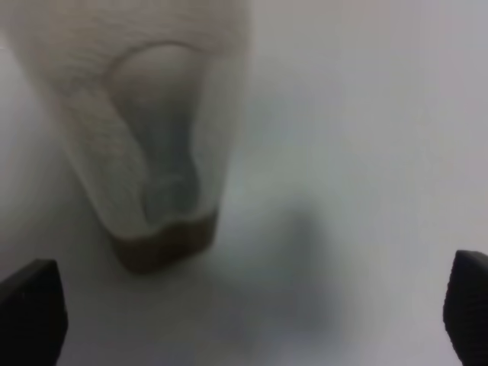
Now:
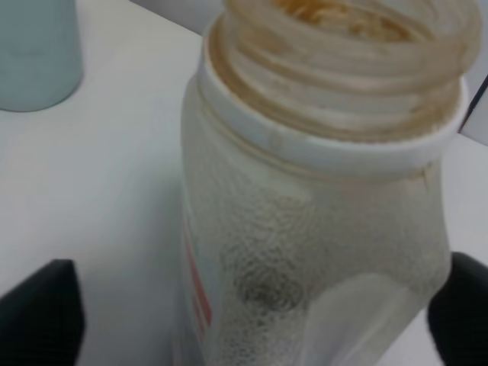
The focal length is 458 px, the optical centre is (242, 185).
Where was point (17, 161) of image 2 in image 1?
out of view
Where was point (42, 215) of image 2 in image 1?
out of view
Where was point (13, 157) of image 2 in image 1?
out of view
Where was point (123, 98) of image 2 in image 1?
out of view
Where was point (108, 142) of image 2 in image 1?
out of view
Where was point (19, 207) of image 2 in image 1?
out of view
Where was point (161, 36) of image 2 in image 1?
out of view
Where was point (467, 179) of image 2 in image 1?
out of view
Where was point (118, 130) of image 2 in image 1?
out of view
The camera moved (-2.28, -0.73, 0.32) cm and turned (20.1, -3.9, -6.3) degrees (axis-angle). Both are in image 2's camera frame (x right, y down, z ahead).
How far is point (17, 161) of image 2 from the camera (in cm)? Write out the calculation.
Same point in image 1: out of view, so can't triangulate
Depth ≈ 22.8 cm
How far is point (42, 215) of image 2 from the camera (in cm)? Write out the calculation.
Same point in image 1: out of view, so can't triangulate
Depth ≈ 20.7 cm
